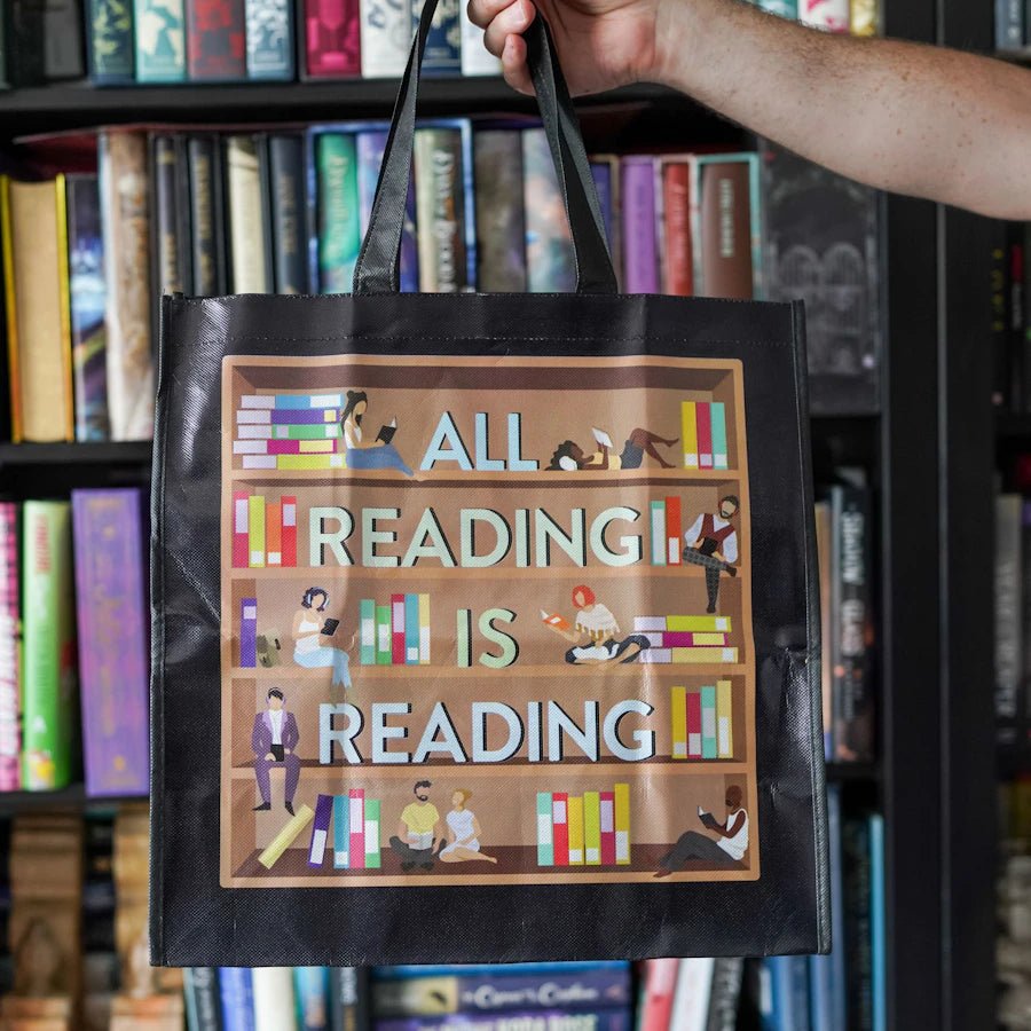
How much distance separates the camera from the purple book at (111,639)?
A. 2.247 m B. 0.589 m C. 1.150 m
C
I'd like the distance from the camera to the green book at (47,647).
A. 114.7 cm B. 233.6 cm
A
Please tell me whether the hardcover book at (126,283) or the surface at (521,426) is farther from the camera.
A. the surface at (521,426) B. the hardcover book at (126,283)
B
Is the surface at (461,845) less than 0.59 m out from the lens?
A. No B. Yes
A
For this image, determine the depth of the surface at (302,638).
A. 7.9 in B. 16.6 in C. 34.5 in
C
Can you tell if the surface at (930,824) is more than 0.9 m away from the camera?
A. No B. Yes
B
